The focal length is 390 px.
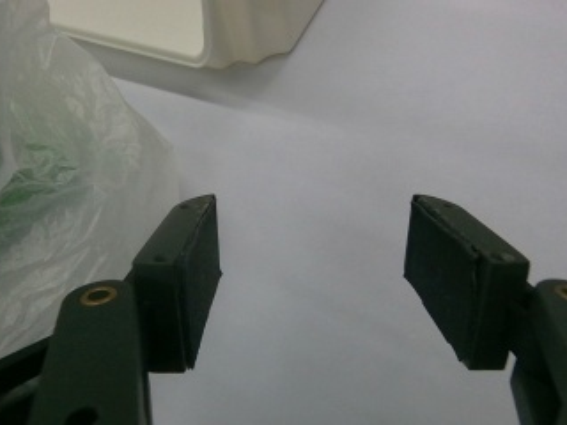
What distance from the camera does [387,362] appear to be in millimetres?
150

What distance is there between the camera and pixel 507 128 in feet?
0.63

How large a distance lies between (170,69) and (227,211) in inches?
4.57

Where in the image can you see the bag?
(13, 177)

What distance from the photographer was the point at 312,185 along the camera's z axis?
0.634 ft

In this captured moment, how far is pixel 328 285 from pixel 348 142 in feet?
0.26

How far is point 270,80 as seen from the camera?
0.763ft

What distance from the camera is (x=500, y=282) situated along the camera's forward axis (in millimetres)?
69

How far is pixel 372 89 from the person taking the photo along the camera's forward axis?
0.713 ft

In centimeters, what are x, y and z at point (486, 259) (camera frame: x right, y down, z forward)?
(3.7, 0.9, 7.0)

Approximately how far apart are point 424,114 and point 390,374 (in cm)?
13.2

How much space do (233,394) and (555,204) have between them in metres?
0.16

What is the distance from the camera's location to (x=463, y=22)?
232 millimetres

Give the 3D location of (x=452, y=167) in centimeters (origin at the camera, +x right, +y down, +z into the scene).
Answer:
(8.3, -2.2, 18.5)

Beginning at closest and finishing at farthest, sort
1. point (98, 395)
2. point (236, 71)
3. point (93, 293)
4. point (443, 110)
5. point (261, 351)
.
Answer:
1. point (98, 395)
2. point (93, 293)
3. point (261, 351)
4. point (443, 110)
5. point (236, 71)

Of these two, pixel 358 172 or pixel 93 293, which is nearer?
pixel 93 293

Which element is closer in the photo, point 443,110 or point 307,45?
point 443,110

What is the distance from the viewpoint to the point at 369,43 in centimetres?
23.6
